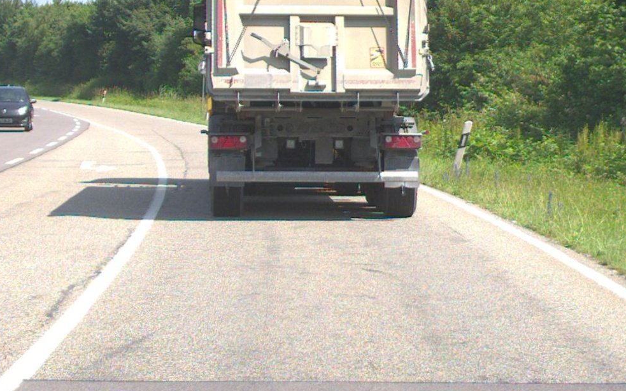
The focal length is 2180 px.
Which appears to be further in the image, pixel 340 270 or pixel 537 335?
pixel 340 270

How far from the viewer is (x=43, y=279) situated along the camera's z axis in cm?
1702

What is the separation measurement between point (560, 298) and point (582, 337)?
2.44 m

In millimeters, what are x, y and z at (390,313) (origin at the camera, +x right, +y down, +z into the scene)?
(520, 797, 14817)

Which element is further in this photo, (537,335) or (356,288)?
(356,288)

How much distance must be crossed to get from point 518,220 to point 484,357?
492 inches

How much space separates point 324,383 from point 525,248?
9.61 metres

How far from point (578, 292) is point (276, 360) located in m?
4.86

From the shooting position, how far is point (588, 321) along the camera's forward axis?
14.5m

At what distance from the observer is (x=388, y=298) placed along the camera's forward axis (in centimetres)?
1581

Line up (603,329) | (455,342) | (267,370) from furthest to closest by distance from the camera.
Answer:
(603,329) > (455,342) > (267,370)

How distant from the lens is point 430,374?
1173 centimetres

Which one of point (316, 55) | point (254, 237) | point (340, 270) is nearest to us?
point (340, 270)

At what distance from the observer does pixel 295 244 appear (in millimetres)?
21002

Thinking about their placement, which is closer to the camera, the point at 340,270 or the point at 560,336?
the point at 560,336

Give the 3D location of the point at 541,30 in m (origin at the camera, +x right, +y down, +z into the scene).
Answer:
(6.65, -4.77, 63.20)

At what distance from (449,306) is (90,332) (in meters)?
2.90

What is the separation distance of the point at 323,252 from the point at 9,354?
7868 millimetres

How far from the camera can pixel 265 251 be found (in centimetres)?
2016

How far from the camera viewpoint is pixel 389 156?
24843mm

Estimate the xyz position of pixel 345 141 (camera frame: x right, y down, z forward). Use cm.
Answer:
(37, -61, 2481)

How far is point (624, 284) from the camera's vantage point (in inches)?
677

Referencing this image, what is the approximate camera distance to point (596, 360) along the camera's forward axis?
40.8 feet
